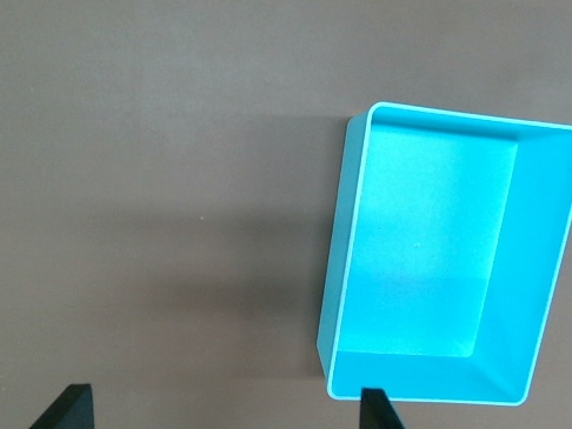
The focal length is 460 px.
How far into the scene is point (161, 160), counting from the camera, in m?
0.524 m
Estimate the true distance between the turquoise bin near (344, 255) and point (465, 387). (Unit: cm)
23.3 cm
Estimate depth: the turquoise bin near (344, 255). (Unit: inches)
19.3 in
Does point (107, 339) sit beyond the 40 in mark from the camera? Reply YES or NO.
NO
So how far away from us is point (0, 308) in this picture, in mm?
524 mm
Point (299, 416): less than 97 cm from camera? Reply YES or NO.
YES
